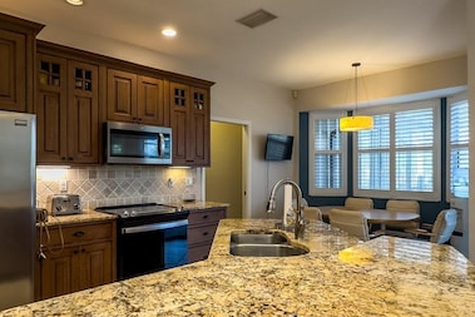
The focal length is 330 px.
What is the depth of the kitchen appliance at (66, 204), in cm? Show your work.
Edge pixels: (50, 204), (81, 204)
Actual size ≈ 29.7 cm
Size in the image = 81 − 50 = 31 px
Depth = focal length × actual size ÷ size in the image = 330 × 29.7 ÷ 31 = 316.2 cm
